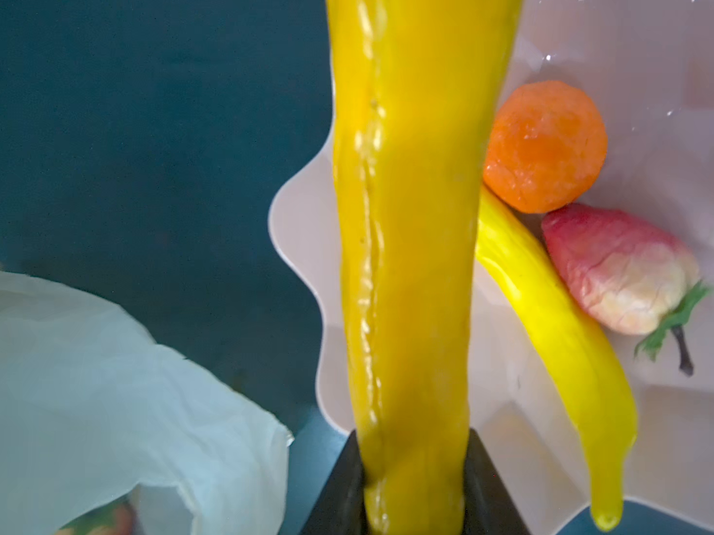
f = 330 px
<question>How far into the scene is the long yellow banana at pixel (410,233), counting from the camera? If something is missing from the image, reply 'None'.</question>
<answer>5.5 centimetres</answer>
<question>Point (289,90) vs point (172,264), which is nearer the lens?</question>
<answer>point (289,90)</answer>
<question>Next, the distance between point (653,294) and point (549,125).</question>
<answer>8.0 centimetres</answer>
